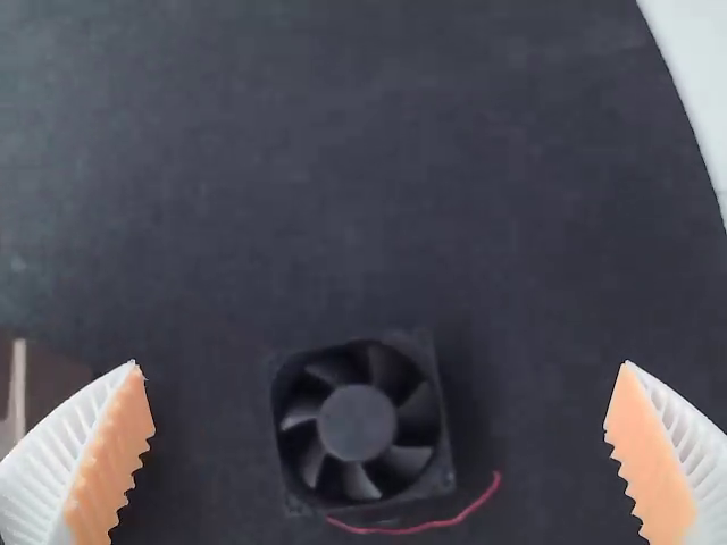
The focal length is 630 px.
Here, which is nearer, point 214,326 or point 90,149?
point 214,326

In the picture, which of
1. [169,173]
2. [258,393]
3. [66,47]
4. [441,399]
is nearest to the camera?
[441,399]

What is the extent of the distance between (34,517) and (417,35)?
436 millimetres

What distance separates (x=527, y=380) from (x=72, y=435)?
0.957 ft

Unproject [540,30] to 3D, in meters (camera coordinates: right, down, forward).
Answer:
(0.131, -0.201, 0.436)

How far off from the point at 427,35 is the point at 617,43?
0.153 metres

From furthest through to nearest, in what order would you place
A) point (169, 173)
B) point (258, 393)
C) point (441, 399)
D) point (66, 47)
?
point (66, 47) → point (169, 173) → point (258, 393) → point (441, 399)

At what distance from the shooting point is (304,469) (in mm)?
328

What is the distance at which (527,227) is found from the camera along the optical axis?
0.385 m

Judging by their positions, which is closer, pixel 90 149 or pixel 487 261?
pixel 487 261

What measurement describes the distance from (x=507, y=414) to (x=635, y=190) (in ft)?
0.576

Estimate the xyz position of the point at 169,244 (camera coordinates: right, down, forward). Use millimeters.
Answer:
(-136, -28, 404)

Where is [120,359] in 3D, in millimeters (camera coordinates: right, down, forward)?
(-165, 48, 381)

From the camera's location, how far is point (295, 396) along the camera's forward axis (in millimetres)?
341

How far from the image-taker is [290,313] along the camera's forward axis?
0.381 m

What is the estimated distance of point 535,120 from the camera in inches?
16.12

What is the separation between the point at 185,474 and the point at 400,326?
161 millimetres

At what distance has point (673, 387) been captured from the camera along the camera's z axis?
34.2 cm

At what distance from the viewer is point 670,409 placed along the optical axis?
0.365ft

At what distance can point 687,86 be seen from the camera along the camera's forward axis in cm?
41.6

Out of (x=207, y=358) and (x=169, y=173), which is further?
(x=169, y=173)

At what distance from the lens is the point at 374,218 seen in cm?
39.6

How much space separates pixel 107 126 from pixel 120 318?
16.4 centimetres
